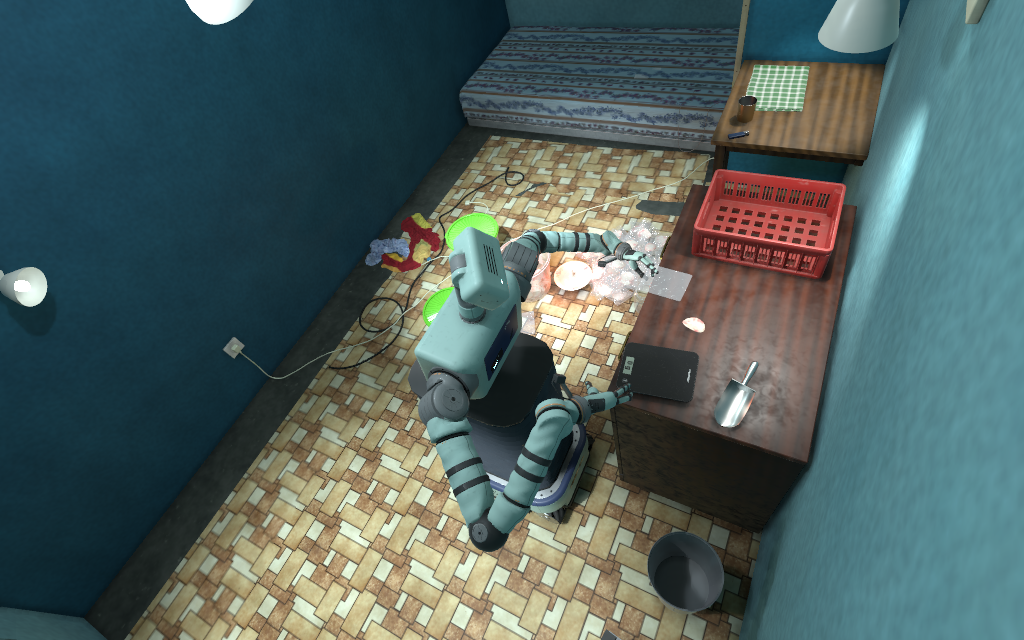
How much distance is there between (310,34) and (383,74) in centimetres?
55.5

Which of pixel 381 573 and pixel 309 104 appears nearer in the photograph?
pixel 381 573

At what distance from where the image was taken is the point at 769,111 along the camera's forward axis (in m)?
2.20

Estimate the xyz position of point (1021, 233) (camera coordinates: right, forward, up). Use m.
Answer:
(0.522, 0.531, 0.089)

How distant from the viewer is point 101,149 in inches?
76.89

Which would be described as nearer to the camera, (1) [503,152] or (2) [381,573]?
(2) [381,573]

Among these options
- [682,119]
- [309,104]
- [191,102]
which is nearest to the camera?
[191,102]

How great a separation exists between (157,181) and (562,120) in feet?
7.84

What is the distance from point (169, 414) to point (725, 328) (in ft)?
8.10

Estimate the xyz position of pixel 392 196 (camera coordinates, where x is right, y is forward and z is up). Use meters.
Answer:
(-0.795, 3.444, 0.821)

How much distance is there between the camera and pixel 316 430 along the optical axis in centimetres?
264.2

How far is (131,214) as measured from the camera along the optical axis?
2097mm

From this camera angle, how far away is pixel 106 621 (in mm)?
2296

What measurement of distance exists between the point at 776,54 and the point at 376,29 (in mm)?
2128

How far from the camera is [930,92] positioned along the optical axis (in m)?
1.16

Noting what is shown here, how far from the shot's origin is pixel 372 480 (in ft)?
7.92

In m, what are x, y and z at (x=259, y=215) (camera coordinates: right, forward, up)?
(-1.272, 2.608, 0.526)

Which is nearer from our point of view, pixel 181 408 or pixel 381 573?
pixel 381 573

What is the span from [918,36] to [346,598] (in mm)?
2816

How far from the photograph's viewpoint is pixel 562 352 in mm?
2597

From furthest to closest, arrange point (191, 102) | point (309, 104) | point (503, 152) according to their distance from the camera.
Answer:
1. point (503, 152)
2. point (309, 104)
3. point (191, 102)

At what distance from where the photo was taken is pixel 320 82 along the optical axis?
2.73m

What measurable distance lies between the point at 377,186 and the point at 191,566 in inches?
89.24
